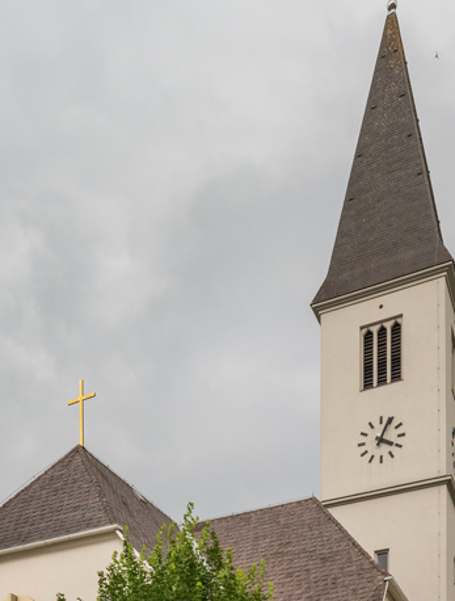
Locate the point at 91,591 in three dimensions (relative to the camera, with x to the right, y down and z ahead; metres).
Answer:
(-3.58, 7.62, 25.84)

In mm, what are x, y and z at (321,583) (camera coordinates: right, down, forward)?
(2905, 8645, 30399)

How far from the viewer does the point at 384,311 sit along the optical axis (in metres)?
42.3

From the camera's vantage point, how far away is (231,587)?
18427 mm

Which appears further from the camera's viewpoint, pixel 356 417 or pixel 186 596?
pixel 356 417

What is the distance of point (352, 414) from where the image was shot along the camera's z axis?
4130cm

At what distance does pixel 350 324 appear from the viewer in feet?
141

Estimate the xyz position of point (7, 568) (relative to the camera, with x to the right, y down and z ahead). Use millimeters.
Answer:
(-6224, 7568, 27750)

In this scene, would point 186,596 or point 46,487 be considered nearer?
point 186,596

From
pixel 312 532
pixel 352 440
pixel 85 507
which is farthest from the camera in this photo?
pixel 352 440

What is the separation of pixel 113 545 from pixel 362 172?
89.2ft

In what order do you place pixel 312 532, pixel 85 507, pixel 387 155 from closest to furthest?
pixel 85 507 < pixel 312 532 < pixel 387 155

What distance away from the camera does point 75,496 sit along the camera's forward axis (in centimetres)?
2844

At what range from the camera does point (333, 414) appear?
138 feet

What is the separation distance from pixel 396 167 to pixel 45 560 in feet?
89.7

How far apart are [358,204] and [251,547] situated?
18923 millimetres

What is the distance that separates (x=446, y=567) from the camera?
37066 mm

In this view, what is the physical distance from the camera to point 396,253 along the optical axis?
4333 cm

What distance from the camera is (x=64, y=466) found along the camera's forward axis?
100ft

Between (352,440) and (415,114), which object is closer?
(352,440)

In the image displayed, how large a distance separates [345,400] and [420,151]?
12.8m

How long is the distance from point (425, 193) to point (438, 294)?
6.09 meters

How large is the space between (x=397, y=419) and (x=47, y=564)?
17.6 metres
